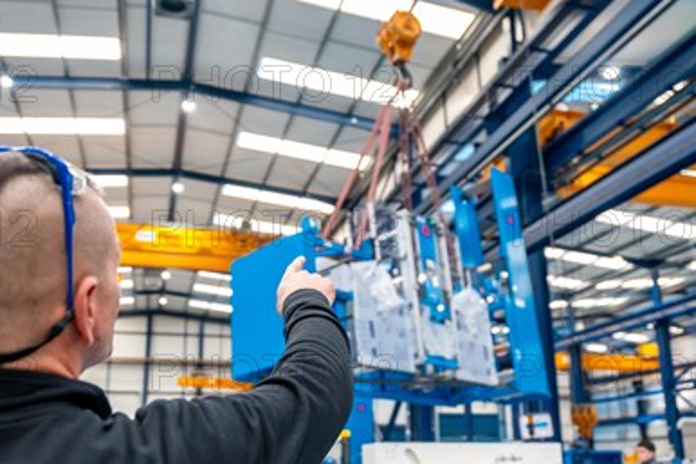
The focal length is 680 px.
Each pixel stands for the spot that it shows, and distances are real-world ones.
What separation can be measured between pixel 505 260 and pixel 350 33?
16.8 ft

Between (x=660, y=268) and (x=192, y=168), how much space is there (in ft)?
37.4

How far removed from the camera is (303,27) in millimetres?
9576

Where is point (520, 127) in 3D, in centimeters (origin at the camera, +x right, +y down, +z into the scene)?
(185, -112, 750)

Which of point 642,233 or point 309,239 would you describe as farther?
point 642,233

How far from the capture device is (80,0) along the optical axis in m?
9.19

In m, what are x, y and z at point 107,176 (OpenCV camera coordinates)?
(-5.05, -1.16, 14.27)

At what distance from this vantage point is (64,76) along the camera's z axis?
10950 mm

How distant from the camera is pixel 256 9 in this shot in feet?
31.0

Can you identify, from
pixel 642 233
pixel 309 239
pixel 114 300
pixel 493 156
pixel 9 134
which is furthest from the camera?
pixel 642 233

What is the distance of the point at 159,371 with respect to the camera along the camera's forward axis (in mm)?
21978

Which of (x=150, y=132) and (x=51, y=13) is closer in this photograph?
(x=51, y=13)

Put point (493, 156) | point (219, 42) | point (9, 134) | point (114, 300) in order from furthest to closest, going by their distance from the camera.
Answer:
1. point (9, 134)
2. point (219, 42)
3. point (493, 156)
4. point (114, 300)

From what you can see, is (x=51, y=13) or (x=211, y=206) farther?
(x=211, y=206)

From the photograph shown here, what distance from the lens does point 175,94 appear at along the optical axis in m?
11.9

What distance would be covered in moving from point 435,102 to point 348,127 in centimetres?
166

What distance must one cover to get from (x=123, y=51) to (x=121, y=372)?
1509 centimetres

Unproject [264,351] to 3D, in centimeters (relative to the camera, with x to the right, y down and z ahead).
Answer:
(-46, 65, 367)

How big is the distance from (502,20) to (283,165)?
18.1ft

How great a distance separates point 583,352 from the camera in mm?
18143

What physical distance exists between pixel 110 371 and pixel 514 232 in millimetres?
19863

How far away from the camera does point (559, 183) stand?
9323mm

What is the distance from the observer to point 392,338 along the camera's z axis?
13.7 feet
